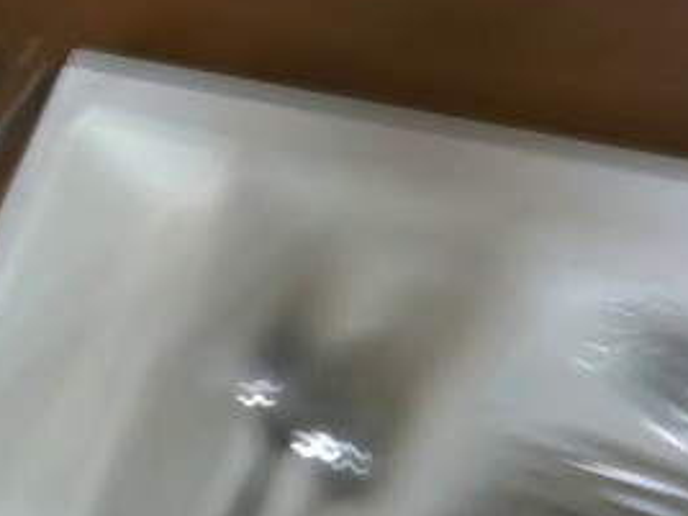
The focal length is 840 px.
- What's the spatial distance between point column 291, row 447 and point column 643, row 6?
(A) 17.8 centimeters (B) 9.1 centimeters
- (A)
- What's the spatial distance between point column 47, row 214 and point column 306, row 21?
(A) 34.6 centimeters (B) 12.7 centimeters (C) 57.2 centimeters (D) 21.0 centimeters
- (B)
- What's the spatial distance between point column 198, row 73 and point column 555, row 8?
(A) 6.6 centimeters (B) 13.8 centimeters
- (B)
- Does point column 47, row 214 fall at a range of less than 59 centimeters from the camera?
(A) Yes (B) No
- (A)
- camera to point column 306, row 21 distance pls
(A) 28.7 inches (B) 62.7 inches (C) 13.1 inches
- (C)
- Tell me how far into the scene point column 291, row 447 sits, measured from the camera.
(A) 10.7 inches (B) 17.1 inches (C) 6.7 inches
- (A)
